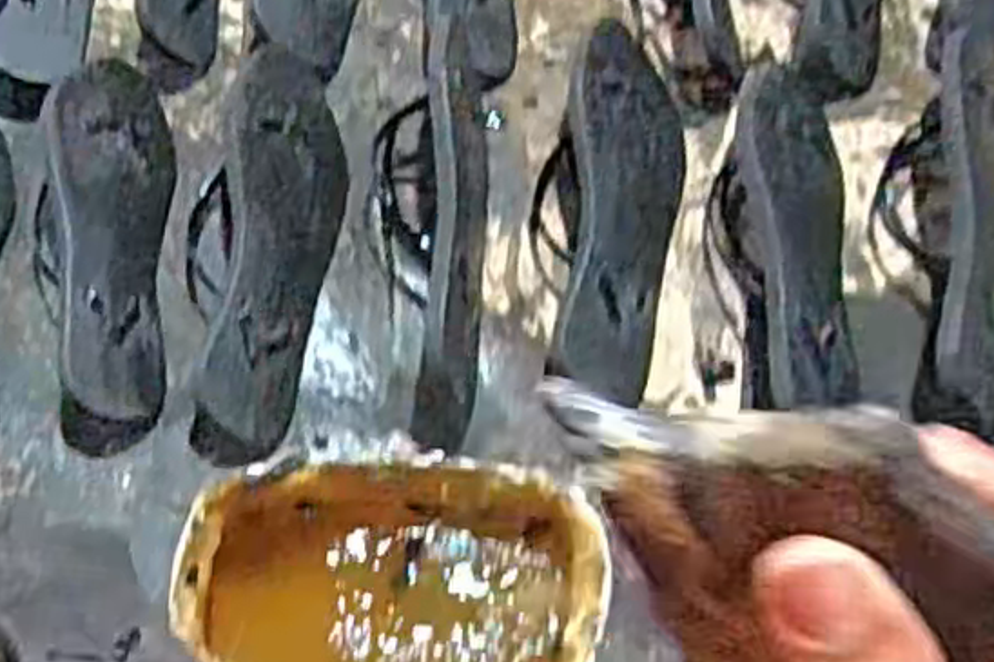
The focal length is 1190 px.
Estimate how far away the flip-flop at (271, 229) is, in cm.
69.5
